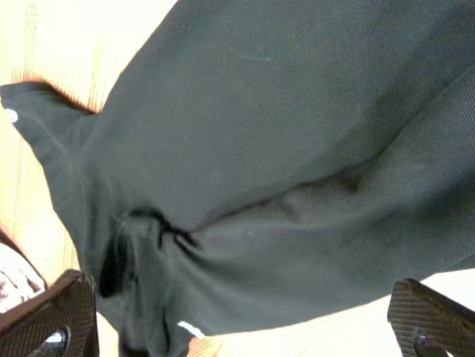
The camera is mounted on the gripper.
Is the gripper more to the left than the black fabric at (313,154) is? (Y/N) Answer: Y
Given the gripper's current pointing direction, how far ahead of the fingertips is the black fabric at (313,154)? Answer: approx. 0.133 m
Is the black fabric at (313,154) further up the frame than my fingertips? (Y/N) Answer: Y
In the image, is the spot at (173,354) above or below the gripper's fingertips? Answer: below
